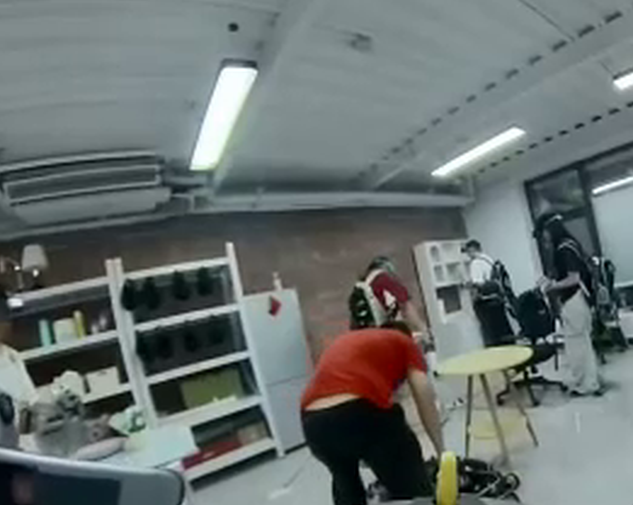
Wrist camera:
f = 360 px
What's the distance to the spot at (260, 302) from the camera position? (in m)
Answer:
~3.41 m
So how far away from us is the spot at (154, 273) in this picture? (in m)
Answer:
~3.16 m
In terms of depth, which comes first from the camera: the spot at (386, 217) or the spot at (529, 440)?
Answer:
the spot at (529, 440)
